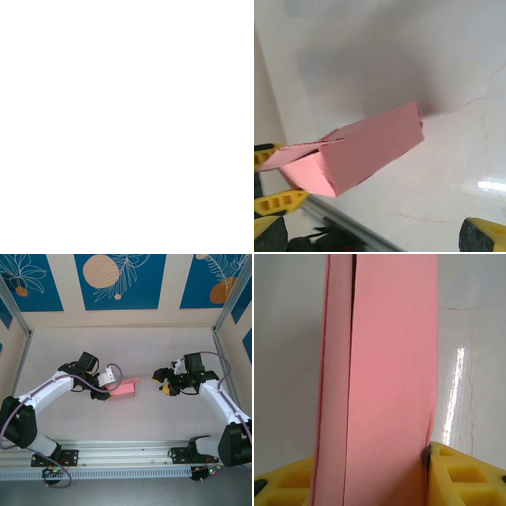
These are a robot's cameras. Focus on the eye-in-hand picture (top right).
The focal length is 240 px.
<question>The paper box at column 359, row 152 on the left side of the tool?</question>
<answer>yes</answer>
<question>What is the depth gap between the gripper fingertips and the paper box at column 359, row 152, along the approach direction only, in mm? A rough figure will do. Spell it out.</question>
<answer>ninety-seven millimetres</answer>
